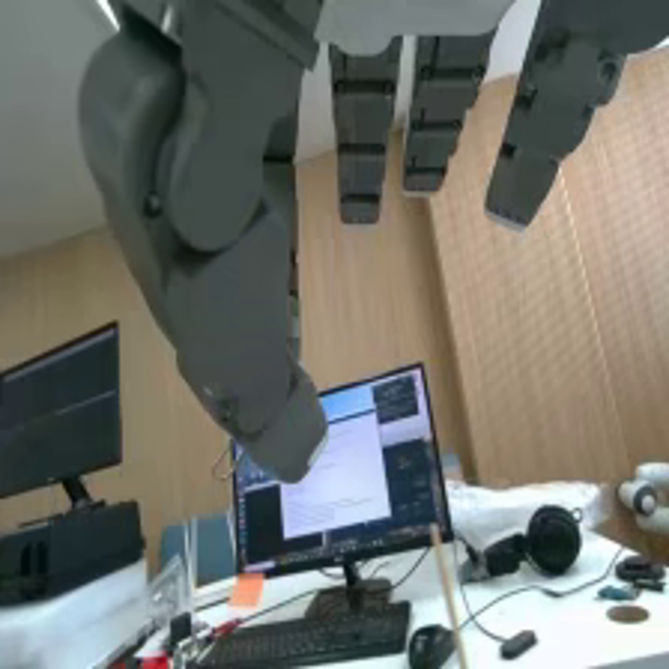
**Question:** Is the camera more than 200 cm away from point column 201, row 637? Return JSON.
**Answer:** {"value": false}

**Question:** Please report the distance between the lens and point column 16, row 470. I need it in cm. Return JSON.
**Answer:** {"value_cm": 129}

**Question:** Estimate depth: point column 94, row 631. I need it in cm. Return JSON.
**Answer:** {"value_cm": 105}

